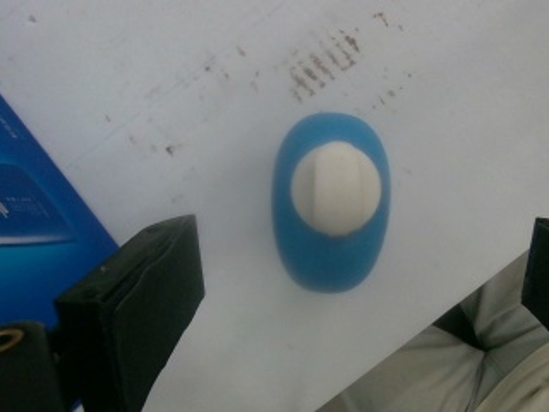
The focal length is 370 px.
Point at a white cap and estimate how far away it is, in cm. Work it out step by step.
Position in the image: (335, 181)
Opposite edges: (304, 157), (368, 221)
Span in pixels = sqrt((368 - 304)**2 + (221 - 157)**2) = 91 px
True span ~ 3.3 cm
Distance = focal length * true span / span in pixels = 370 * 3.3 / 91 = 13.4 cm
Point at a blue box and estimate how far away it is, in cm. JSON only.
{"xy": [36, 241], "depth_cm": 23.3}
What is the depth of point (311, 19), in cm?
31.8
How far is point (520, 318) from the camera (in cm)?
47.0
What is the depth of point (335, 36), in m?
0.320
